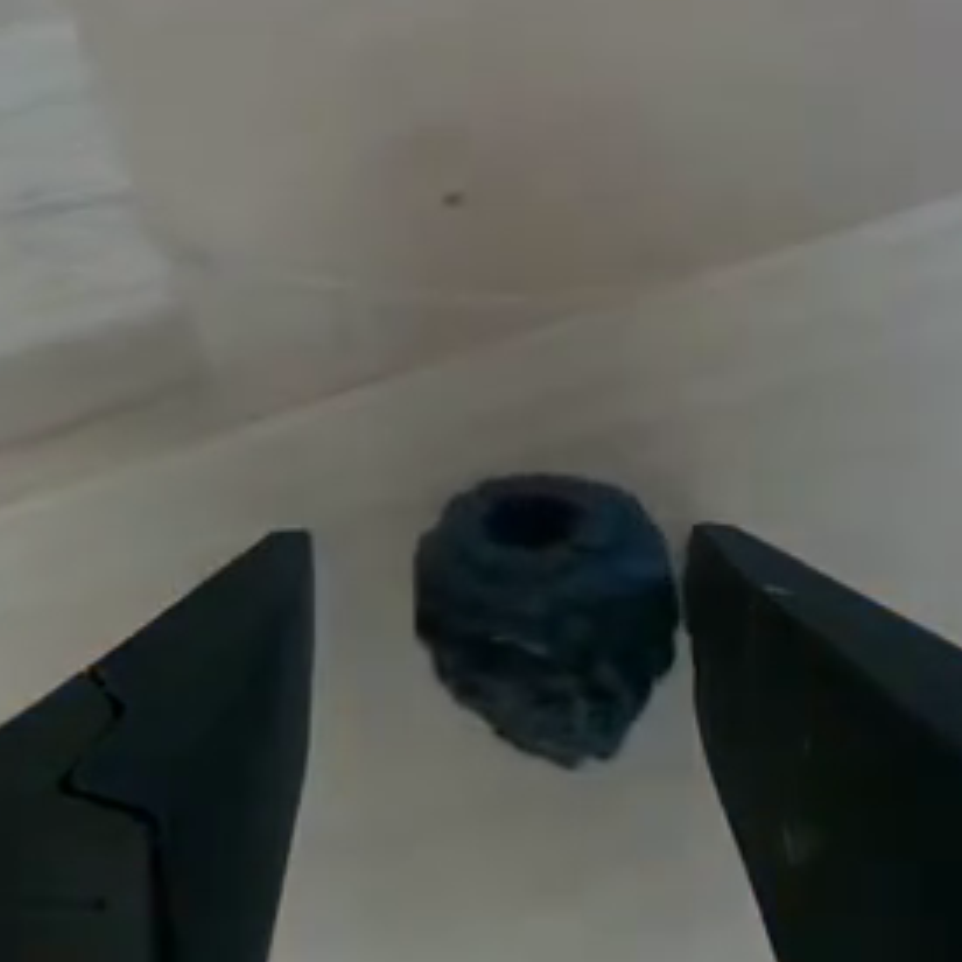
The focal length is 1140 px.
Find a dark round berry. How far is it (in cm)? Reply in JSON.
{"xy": [540, 610], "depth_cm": 10.0}
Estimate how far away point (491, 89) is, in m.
0.11
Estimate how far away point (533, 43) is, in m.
0.11
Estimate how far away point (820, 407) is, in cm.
11.3
